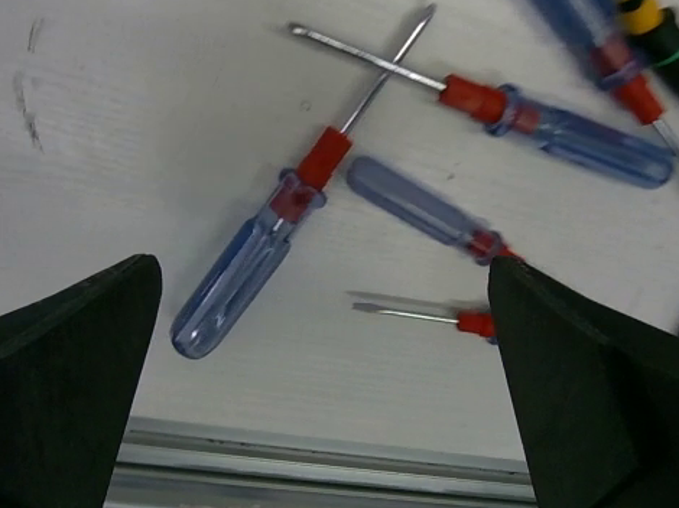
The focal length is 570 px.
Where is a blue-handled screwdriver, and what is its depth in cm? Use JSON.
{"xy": [256, 251], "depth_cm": 20.7}
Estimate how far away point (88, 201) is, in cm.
20.7
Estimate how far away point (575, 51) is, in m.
0.214
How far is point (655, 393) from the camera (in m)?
0.069
